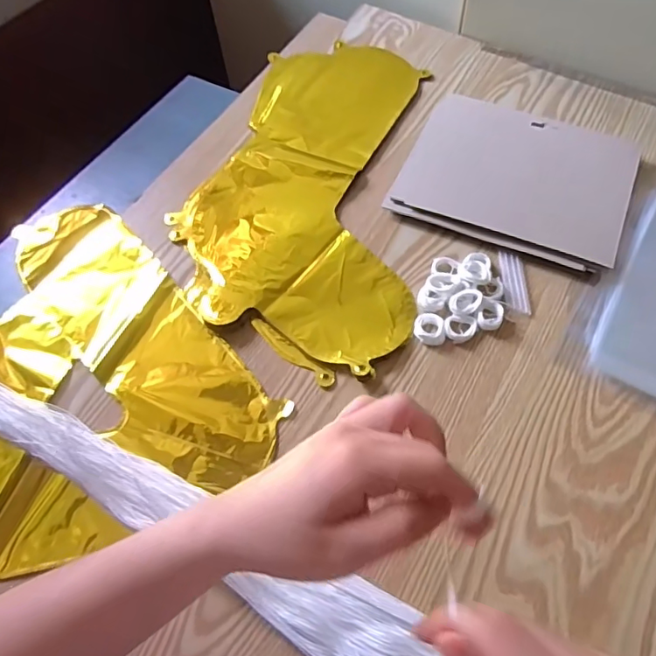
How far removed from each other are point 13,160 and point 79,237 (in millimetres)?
570

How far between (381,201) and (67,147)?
85.1cm

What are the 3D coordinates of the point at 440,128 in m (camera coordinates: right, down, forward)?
(0.121, -0.215, 0.573)

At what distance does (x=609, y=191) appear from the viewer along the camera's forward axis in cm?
51.5

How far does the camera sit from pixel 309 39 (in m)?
0.672

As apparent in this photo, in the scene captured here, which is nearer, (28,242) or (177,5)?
(28,242)

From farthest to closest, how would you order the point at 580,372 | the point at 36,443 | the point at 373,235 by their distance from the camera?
1. the point at 373,235
2. the point at 580,372
3. the point at 36,443

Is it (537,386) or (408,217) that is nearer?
(537,386)

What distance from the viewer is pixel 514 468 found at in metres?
0.401

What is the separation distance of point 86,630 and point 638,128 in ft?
2.193

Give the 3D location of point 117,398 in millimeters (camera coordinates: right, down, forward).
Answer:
(-176, 59, 445)

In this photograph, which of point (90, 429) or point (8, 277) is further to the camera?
point (8, 277)

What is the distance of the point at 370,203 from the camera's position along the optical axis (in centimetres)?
53.8

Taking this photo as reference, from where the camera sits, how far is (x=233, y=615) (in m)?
0.360

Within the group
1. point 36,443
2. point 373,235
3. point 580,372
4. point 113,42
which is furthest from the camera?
point 113,42

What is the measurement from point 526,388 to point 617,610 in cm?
16.2

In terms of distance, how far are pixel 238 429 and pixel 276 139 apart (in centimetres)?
33.4

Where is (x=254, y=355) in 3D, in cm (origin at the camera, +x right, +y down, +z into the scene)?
(-6.3, 2.4, 45.9)

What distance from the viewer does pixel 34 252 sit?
546 millimetres

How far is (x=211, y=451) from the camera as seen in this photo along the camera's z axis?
1.358 ft

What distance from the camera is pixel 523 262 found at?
19.44 inches

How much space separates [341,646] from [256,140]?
0.490m

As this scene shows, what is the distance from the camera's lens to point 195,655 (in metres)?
0.348
